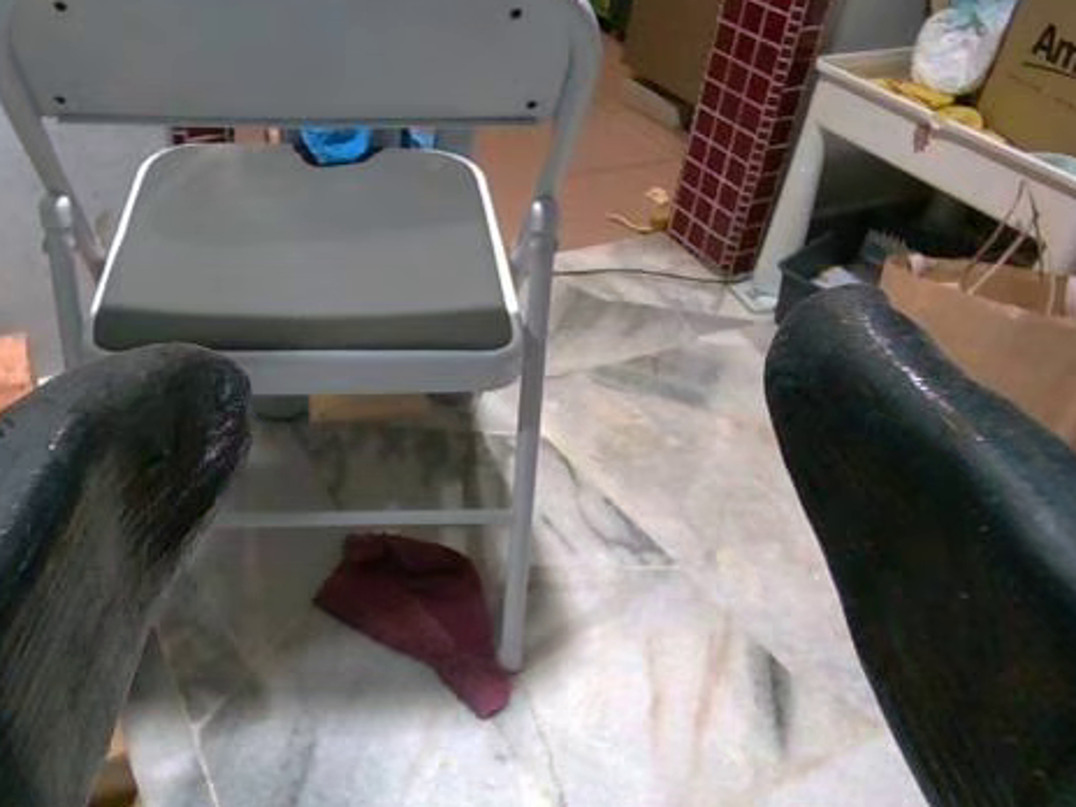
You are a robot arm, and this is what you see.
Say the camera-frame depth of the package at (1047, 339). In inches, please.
Around 37.8in
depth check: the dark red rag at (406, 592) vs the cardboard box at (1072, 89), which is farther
The cardboard box
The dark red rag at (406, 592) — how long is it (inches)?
Around 8.1in
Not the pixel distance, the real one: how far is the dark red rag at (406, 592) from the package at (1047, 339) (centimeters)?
Around 72.1cm
